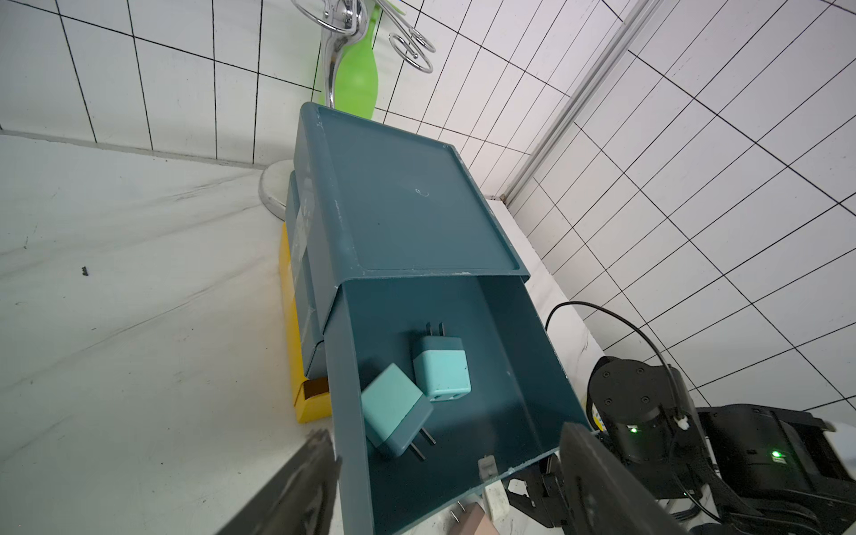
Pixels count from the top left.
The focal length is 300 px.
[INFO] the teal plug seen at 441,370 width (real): 1.7 inches.
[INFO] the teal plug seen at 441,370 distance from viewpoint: 9.2 inches.
